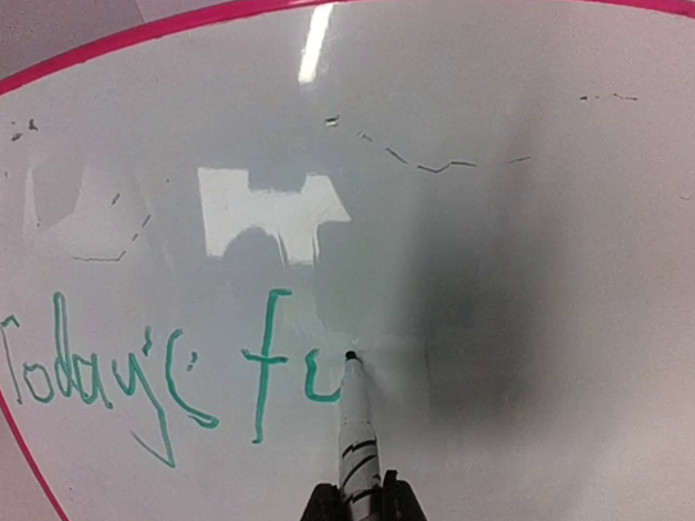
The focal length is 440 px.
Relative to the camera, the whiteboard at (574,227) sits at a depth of 12.8 centimetres.
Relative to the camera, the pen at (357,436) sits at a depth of 10.4 centimetres.
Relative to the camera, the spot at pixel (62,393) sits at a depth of 16.6 centimetres.
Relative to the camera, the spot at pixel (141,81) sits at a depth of 12.3 centimetres.
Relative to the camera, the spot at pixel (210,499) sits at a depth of 17.6 centimetres.
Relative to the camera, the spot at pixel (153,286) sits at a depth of 14.6 centimetres.
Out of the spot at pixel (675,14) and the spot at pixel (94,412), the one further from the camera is the spot at pixel (94,412).
